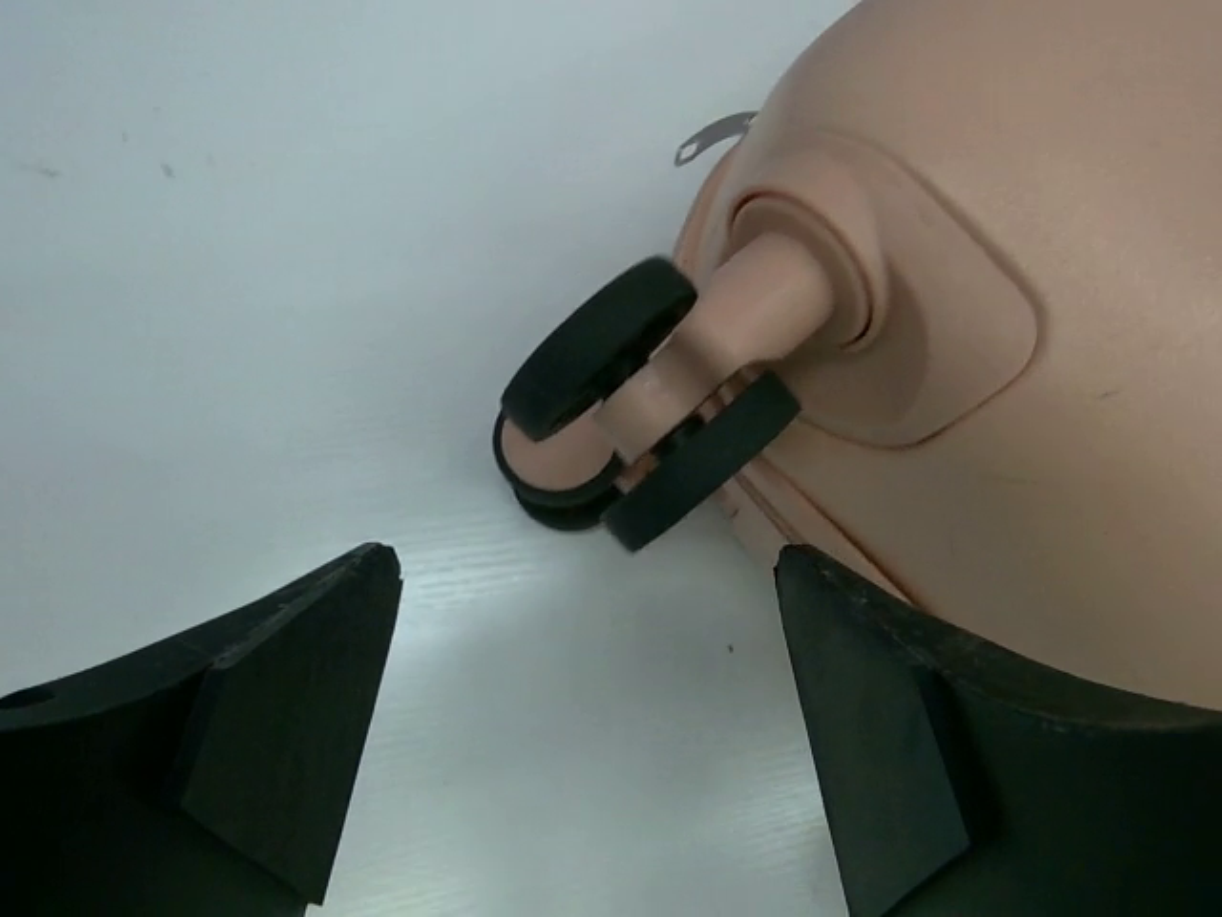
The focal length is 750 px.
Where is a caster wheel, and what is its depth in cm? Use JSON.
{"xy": [608, 339], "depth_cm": 16.3}
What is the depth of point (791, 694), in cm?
34.0
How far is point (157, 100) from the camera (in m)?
0.357
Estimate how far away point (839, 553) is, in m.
0.214
